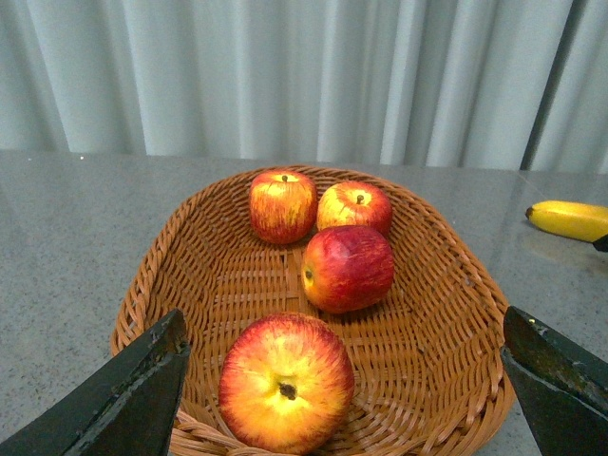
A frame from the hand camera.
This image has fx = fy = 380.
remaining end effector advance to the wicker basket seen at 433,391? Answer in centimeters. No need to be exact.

8 cm forward.

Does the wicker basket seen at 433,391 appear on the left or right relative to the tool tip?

My answer: right.

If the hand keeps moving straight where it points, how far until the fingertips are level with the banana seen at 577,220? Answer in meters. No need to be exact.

0.30 m more.

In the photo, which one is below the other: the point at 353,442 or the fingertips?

In the photo, the point at 353,442 is below the fingertips.

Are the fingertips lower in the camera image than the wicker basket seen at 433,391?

No.

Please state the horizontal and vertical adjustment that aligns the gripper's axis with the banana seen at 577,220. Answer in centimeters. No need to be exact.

The gripper should go 30 cm to the right and 13 cm down.

